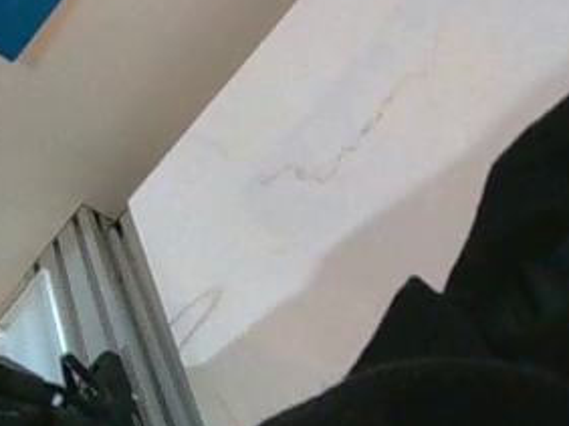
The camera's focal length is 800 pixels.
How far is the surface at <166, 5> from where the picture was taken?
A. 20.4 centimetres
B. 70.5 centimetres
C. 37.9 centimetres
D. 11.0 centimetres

B.

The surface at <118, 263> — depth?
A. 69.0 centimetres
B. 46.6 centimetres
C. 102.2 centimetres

A.

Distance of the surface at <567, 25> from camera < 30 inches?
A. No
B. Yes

B.

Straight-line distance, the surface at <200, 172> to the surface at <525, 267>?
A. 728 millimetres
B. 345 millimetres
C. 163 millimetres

B.

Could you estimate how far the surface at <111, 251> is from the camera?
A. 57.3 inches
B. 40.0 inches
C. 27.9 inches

C.

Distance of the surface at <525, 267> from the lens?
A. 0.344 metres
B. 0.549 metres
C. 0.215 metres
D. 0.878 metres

A.

